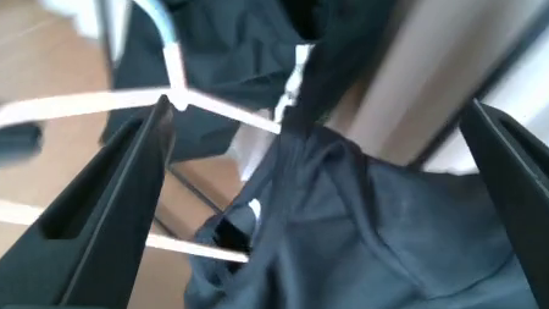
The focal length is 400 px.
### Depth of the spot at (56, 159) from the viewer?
1313 millimetres

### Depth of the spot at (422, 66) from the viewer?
766 millimetres

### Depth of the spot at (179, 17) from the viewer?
439 millimetres

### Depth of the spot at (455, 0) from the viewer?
628 millimetres

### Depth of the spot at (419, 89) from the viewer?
832 millimetres

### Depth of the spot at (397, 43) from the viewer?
704 millimetres

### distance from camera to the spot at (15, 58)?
1444 millimetres

